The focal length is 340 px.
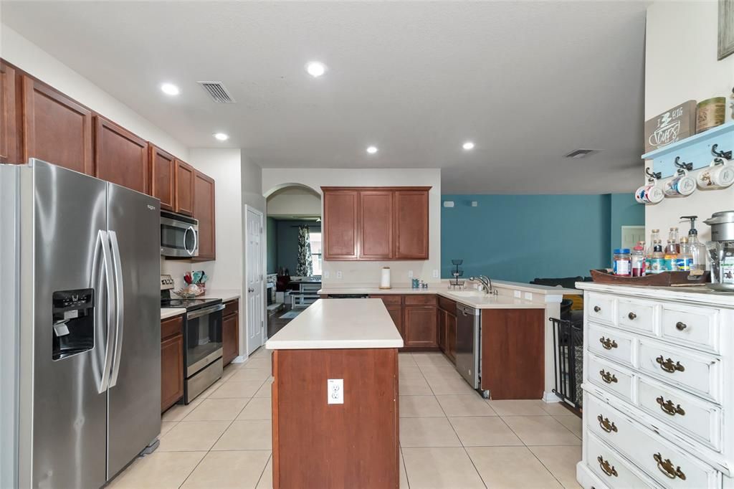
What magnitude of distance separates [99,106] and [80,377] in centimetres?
223

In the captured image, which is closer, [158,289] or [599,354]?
[599,354]

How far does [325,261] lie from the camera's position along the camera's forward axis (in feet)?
16.9

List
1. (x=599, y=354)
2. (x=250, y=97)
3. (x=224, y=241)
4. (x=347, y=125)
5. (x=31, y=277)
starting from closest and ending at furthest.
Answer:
(x=31, y=277), (x=599, y=354), (x=250, y=97), (x=347, y=125), (x=224, y=241)

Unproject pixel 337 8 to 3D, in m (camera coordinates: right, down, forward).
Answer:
(-0.16, -1.29, 1.83)

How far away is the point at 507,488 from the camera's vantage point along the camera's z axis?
1.89 meters

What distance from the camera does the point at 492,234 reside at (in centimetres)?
747

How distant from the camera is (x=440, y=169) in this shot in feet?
17.4

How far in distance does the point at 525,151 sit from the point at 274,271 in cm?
814

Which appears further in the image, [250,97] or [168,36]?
[250,97]

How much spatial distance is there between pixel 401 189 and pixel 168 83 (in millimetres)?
3206

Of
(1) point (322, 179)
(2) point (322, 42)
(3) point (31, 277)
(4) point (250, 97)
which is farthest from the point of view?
(1) point (322, 179)

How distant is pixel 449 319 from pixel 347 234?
75.8 inches

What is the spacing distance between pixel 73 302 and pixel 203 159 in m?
3.03

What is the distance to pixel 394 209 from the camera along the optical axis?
502 centimetres

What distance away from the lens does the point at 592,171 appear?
5.50 m

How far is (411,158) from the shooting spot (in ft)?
15.3

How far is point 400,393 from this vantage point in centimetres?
326

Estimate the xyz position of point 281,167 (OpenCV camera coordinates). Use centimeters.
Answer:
(-132, -119, 517)

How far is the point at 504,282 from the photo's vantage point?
4.04 metres

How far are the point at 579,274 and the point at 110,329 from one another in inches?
329

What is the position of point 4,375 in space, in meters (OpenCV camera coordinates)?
(-1.54, 0.56, 1.43)

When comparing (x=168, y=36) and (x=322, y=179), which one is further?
(x=322, y=179)
